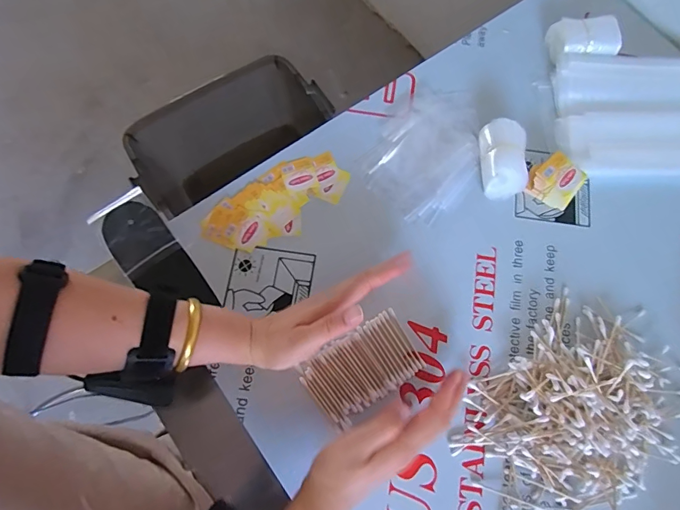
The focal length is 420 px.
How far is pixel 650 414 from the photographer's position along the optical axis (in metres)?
0.378

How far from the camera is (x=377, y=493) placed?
40.9 centimetres

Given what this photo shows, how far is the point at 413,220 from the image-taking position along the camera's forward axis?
481mm

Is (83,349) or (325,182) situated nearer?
(83,349)

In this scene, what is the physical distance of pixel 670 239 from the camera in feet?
1.499

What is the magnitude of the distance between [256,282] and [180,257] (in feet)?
0.295

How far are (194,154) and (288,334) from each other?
0.665 m

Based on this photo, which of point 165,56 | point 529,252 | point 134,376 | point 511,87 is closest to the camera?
point 134,376

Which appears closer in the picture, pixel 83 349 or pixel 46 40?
pixel 83 349

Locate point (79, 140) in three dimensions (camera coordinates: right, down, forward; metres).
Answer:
(-0.604, -0.268, 1.052)

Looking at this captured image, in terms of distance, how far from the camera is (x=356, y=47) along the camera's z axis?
1.130 meters

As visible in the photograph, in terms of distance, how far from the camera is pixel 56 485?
0.359 meters

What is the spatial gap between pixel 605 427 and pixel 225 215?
0.446m

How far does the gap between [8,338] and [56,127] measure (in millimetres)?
945

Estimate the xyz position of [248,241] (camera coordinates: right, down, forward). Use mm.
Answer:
(-101, -15, 487)

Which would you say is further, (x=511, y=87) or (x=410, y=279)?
(x=511, y=87)

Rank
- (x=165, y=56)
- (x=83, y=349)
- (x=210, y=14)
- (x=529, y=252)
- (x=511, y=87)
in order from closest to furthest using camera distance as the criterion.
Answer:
(x=83, y=349) < (x=529, y=252) < (x=511, y=87) < (x=165, y=56) < (x=210, y=14)

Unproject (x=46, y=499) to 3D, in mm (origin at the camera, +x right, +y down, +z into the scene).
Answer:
(-225, 189, 351)

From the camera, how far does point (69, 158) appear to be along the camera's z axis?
1.038 meters

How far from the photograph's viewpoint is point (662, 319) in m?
0.435

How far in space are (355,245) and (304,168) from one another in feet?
0.368

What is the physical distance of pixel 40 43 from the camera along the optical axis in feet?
3.719

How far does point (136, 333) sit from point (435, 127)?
0.383 m
